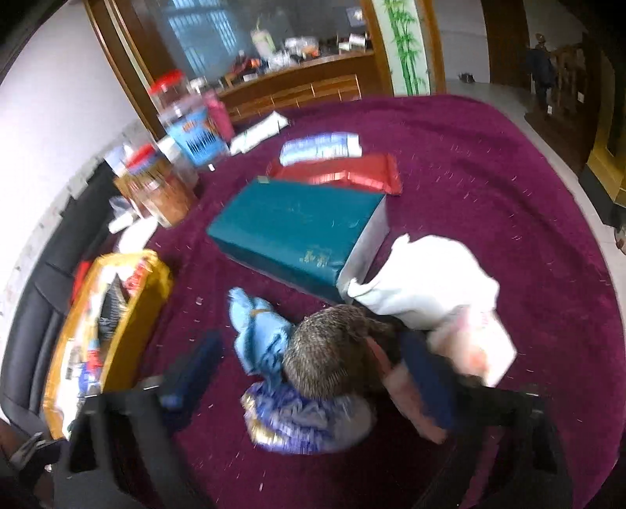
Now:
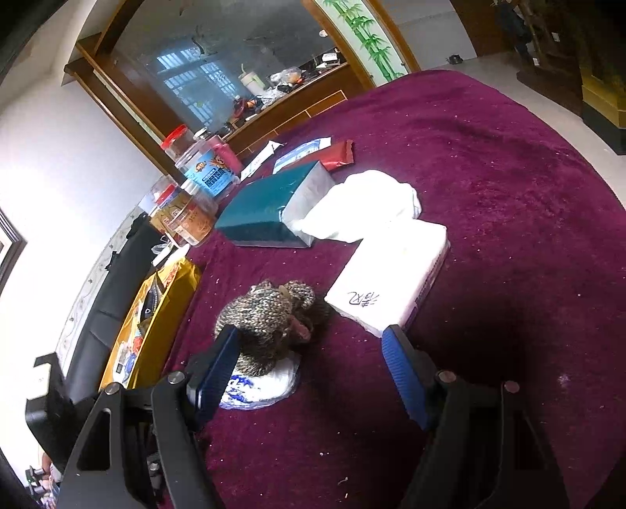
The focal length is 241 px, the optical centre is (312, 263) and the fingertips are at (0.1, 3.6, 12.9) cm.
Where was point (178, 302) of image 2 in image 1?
[146, 319]
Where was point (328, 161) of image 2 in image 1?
[366, 180]
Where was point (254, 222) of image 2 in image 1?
[282, 261]
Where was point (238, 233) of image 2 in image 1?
[243, 255]
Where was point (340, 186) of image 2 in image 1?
[406, 243]
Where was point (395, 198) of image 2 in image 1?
[477, 290]
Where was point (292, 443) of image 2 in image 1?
out of view
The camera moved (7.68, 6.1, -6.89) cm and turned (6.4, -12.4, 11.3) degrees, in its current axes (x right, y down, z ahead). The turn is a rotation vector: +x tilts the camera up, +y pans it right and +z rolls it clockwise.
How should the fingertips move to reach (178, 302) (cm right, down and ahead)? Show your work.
In image 1: (146, 319)
Lens distortion: too large to triangulate
Estimated depth ≈ 30.9 cm
Right of the camera ≈ -19.5 cm
Down from the camera ≈ 5.6 cm
Offset = (right, down, depth) - fingertips = (-19.5, 5.6, 30.9) - (0.1, 3.6, 12.9) = (-19.6, 2.0, 18.0) cm
Between the fingers? no
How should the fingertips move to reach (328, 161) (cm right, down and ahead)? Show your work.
In image 1: (366, 180)
Lens distortion: small
With the camera's turn undone = (366, 180) rotated by (-6.4, 12.4, -11.3) degrees = (405, 190)
Disparity in x = 405 - 328 = 77 px
Pixels from centre = 405 - 312 = 93 px
Depth = (focal length × move right - pixels from centre × move ahead) / disparity = (241 × 7.68 - 93 × (-6.89)) / 77 = (1850.88 - (-640.77)) / 77 = 2491.65 / 77 = 32.4 cm
Right of the camera ≈ 2.4 cm
Down from the camera ≈ -14.6 cm
Offset = (right, down, depth) - fingertips = (2.4, -14.6, 32.4) - (0.1, 3.6, 12.9) = (2.3, -18.2, 19.5) cm
Between the fingers? no
